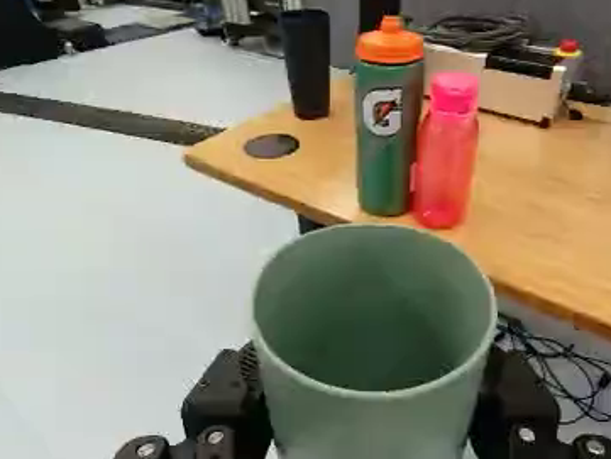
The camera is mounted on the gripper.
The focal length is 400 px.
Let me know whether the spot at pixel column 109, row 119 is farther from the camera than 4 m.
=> No
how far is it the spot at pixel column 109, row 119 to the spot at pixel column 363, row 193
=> Around 2.432 m
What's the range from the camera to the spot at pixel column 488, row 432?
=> Around 0.119 m
